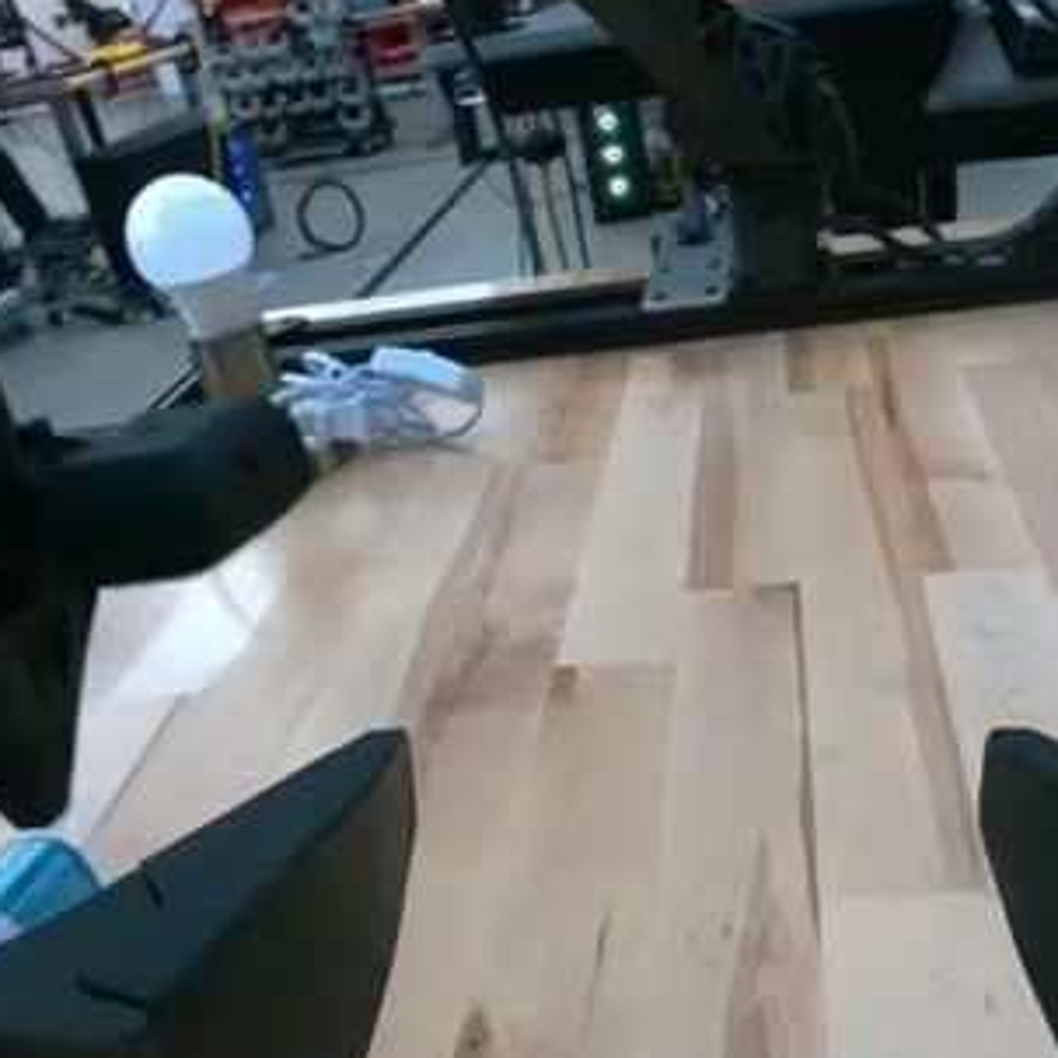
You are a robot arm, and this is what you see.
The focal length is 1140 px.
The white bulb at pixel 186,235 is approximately 2.1 inches in width.
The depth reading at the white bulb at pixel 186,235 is 21.0 inches.
